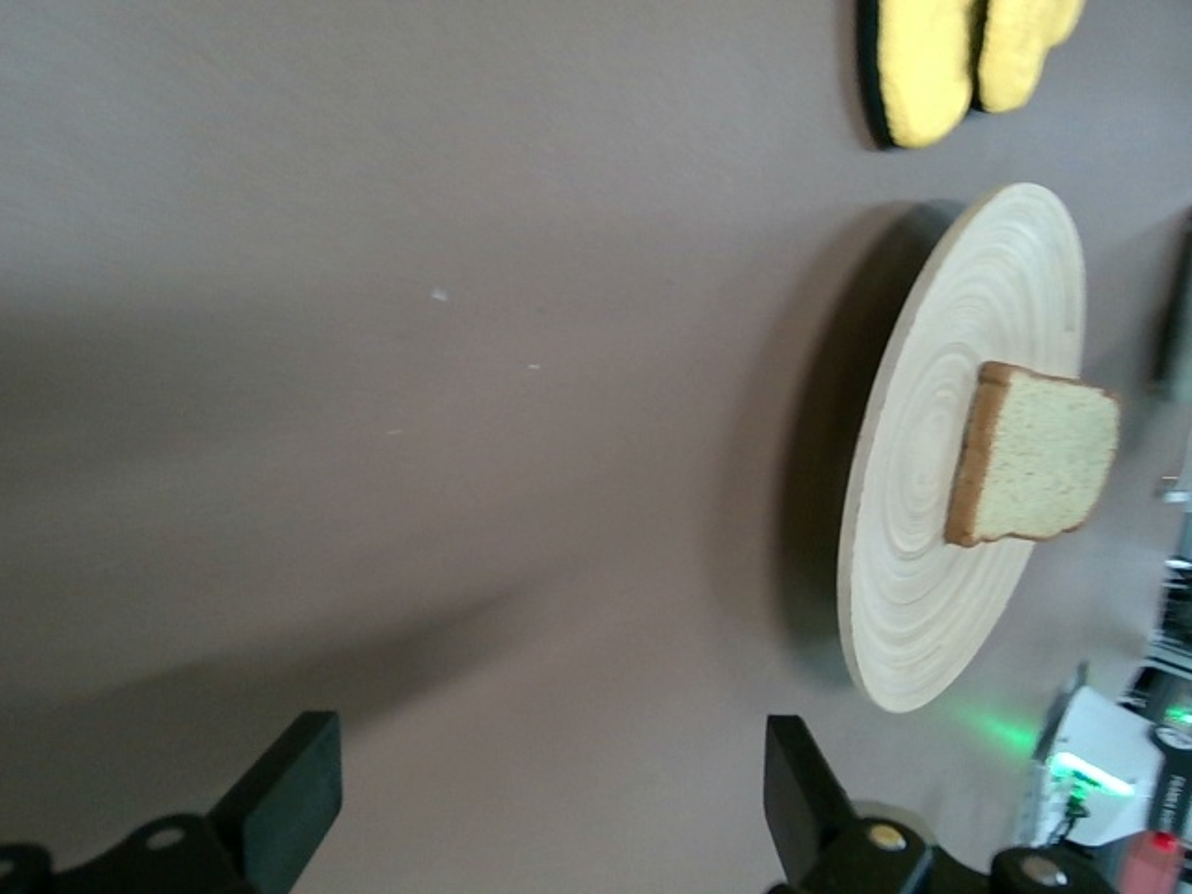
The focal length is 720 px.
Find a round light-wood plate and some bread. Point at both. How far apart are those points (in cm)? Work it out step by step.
Round light-wood plate: at (999, 287), depth ~ 38.4 cm
Bread: at (1040, 436), depth ~ 43.8 cm
Offset in the image plane ~ 9.6 cm
Depth offset = 43.8 - 38.4 = 5.4 cm
Distance = sqrt(offset in the image plane**2 + depth offset**2) = sqrt(9.6**2 + 5.4**2) = 11.0 cm
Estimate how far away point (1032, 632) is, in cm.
72.3
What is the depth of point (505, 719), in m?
0.238
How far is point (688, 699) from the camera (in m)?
0.311
